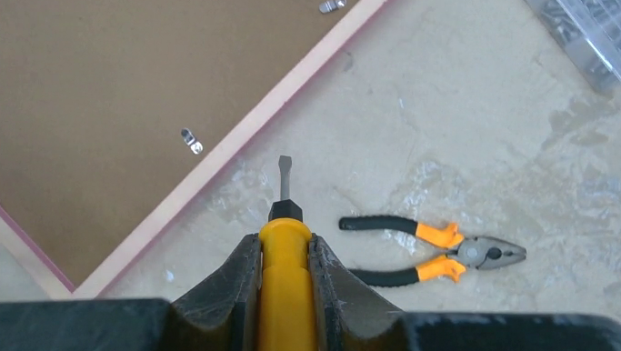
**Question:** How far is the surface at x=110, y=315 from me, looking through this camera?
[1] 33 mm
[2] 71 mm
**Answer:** 1

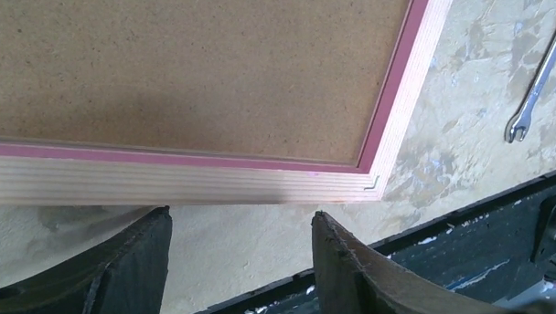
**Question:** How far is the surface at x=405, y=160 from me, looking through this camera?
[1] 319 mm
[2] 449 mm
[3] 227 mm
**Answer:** 3

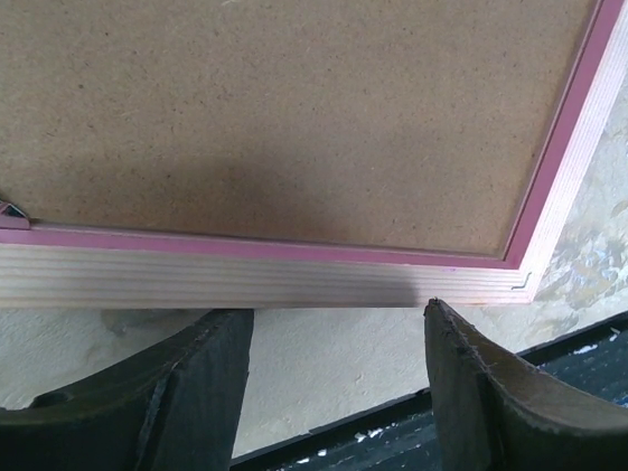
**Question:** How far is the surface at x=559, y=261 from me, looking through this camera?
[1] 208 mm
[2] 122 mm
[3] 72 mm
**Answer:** 1

